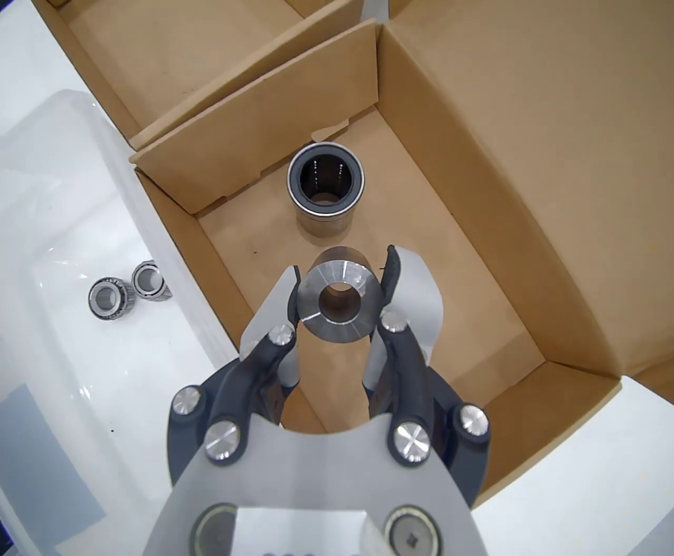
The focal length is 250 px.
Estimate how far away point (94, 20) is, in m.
0.244
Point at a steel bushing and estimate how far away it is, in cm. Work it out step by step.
Position in the image: (148, 283)
Edges: (138, 264), (157, 300)
Apparent size = √((157 - 138)² + (300 - 264)²) = 41 px
Real size ≈ 3.5 cm
Depth = focal length · real size / apparent size = 250 · 3.5 / 41 = 21.3 cm
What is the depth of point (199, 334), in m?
0.129
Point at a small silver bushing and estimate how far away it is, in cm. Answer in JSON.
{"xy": [326, 176], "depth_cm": 18.5}
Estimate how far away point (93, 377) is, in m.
0.220
